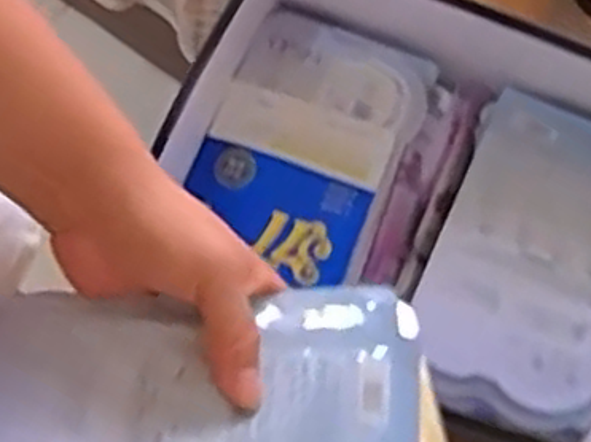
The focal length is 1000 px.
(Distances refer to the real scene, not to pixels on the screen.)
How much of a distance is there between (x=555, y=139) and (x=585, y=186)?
0.122 feet

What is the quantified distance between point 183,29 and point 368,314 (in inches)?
25.75

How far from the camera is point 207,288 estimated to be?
420 millimetres

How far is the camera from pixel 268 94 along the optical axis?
2.125 ft

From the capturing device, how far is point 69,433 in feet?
1.360

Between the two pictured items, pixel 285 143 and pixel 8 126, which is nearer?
pixel 8 126

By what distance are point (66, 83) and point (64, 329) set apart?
4.24 inches

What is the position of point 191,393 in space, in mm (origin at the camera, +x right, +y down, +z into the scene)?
(-44, 73, 425)

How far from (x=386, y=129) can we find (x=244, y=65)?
0.102 m

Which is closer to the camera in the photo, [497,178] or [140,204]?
[140,204]

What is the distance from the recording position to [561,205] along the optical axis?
618 mm

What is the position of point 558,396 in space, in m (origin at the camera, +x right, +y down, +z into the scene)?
(0.152, 0.102, 0.571)

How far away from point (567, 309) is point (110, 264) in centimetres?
28.7

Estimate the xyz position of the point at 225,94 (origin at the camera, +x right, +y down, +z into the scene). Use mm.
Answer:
(-44, -81, 651)

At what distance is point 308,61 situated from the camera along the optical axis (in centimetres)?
66.4

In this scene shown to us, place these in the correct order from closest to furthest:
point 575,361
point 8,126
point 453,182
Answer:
point 8,126 → point 575,361 → point 453,182

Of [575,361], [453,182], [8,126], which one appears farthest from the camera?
[453,182]

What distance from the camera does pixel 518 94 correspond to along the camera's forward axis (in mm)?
650

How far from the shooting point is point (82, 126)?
40.9cm

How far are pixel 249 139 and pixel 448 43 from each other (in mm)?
140

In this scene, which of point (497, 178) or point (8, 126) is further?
point (497, 178)

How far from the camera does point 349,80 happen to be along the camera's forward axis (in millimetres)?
657

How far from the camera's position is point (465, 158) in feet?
2.118
